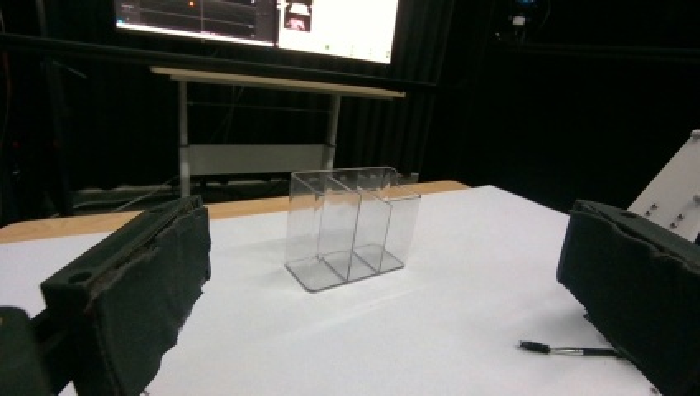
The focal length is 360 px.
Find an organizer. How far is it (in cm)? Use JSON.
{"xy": [354, 210], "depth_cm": 33.0}
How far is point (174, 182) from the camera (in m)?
2.10
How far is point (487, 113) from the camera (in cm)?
154.3
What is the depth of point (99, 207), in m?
1.79
